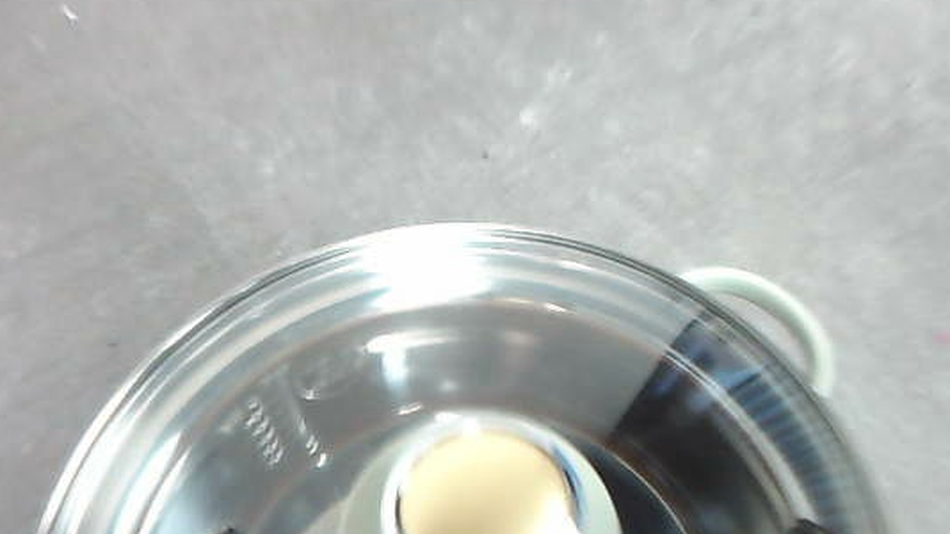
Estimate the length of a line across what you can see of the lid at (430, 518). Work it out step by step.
Real size ≈ 24.4 cm
Edges: (46, 514), (880, 523)
Apparent size = √((880 - 46)² + (523 - 514)²) = 834 px
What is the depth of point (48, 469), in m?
0.384
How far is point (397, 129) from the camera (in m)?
0.492
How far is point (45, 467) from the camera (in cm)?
38.5
